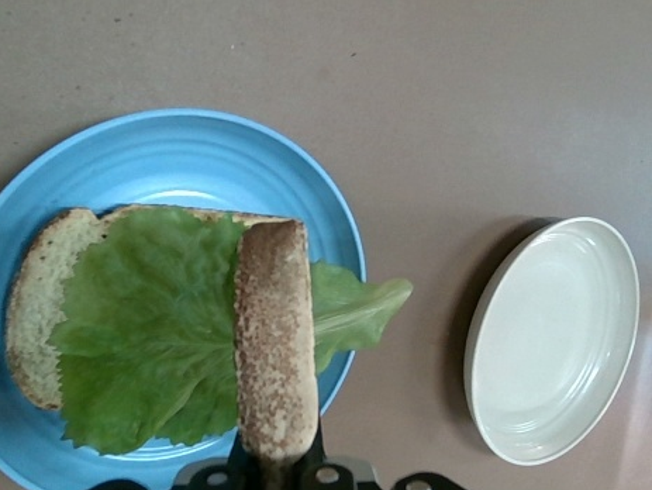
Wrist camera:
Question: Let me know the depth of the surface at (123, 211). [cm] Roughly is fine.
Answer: That's 24 centimeters.

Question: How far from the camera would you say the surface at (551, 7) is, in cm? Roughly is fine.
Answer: Depth: 39 centimeters.

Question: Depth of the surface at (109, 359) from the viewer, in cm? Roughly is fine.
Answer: Approximately 23 centimeters.

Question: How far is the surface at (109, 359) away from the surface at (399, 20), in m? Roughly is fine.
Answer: 0.25 meters

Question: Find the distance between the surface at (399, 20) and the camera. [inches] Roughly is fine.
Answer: 13 inches.

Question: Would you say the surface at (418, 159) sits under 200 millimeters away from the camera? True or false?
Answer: False

